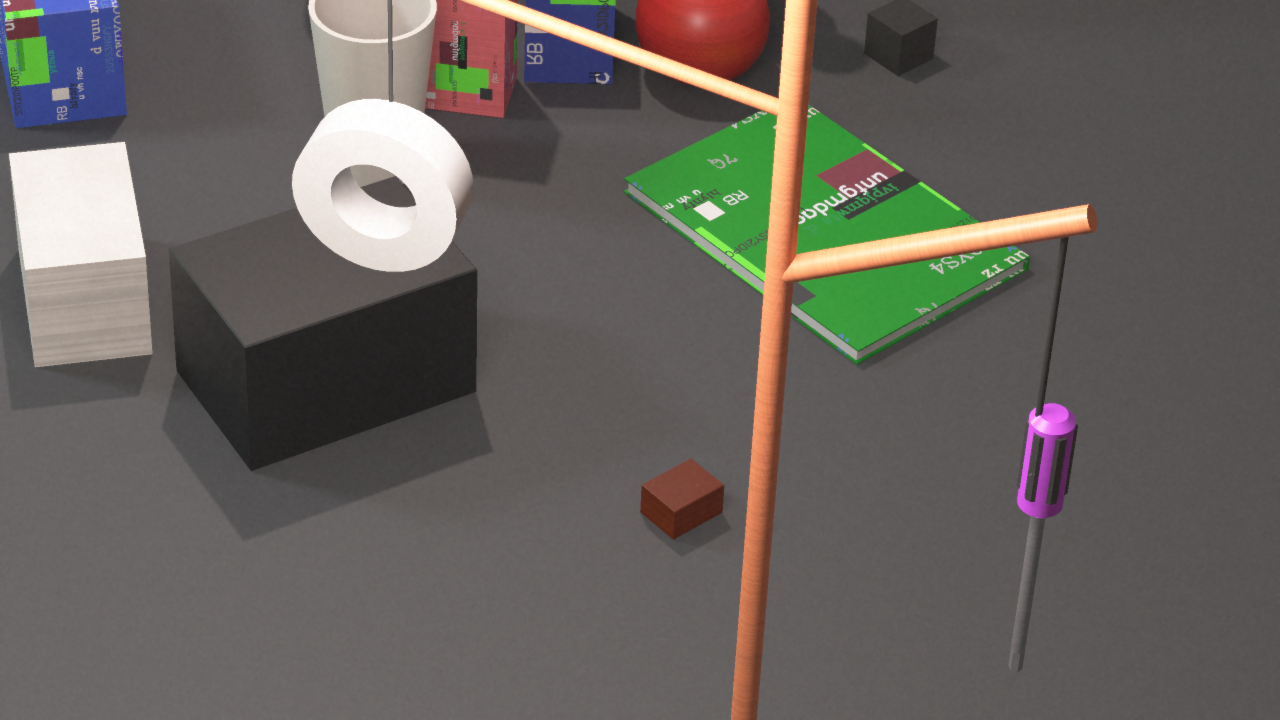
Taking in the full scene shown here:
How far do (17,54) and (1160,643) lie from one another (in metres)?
0.686

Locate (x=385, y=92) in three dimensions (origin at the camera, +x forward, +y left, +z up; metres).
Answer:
(1.804, 0.132, 0.139)

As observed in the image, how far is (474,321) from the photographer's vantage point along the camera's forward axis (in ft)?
5.575

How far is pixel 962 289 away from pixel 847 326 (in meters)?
0.069

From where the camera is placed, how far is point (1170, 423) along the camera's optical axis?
68.19 inches

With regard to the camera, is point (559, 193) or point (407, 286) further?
point (559, 193)

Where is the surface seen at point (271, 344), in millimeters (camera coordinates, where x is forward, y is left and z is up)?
(1636, 173, 7)

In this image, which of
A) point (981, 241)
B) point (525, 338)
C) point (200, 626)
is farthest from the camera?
point (525, 338)

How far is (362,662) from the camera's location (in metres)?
1.585

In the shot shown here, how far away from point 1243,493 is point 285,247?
480mm

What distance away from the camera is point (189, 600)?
1.611 meters

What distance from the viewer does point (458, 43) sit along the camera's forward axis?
1878 mm

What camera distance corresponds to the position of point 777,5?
199.9 cm

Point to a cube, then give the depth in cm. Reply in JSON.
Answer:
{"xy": [900, 36], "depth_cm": 193.3}

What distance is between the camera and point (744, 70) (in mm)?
1919

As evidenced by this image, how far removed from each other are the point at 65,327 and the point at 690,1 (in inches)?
15.61

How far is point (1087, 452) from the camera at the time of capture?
171.3cm

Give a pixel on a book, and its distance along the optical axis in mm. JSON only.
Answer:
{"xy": [834, 212], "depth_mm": 1837}
